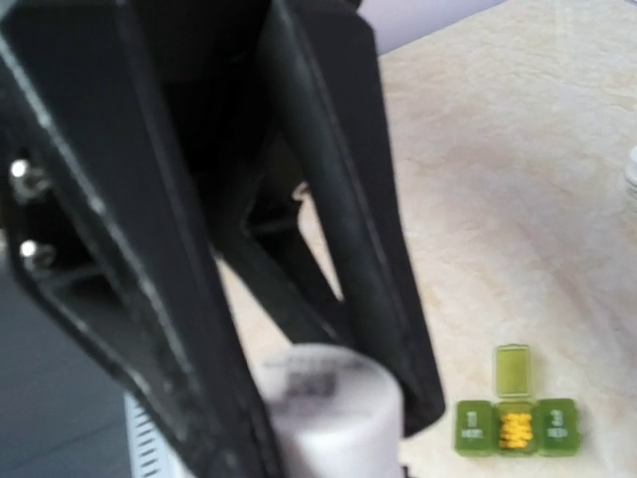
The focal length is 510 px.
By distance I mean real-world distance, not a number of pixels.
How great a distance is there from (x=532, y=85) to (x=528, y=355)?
0.393 m

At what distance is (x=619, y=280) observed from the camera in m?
0.395

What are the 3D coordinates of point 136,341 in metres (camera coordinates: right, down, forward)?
(-0.031, 0.018, 0.086)

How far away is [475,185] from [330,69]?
473 millimetres

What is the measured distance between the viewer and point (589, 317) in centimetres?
38.5

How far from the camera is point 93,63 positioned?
61 millimetres

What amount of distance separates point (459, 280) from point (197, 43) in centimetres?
40.8

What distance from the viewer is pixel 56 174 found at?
0.062 metres

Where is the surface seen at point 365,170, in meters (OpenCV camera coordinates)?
(0.008, -0.011, 0.080)

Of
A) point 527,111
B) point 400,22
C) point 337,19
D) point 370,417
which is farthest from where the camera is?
point 400,22

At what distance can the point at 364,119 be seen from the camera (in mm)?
84

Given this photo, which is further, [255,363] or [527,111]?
[527,111]

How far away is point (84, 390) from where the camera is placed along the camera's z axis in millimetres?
518

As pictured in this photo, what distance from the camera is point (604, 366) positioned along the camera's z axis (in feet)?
1.160

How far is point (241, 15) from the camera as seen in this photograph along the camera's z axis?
83 mm

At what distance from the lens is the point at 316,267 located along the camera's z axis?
0.375 feet

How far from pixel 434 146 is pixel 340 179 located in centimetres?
53.6

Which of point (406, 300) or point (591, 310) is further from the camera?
point (591, 310)

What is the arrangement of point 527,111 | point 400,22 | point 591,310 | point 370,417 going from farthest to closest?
point 400,22 > point 527,111 > point 591,310 > point 370,417

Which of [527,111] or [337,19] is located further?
[527,111]

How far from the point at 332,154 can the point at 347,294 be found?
0.022 meters

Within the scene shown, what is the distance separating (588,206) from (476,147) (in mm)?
152

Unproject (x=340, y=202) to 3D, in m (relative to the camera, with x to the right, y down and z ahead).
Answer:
(0.004, -0.006, 0.079)
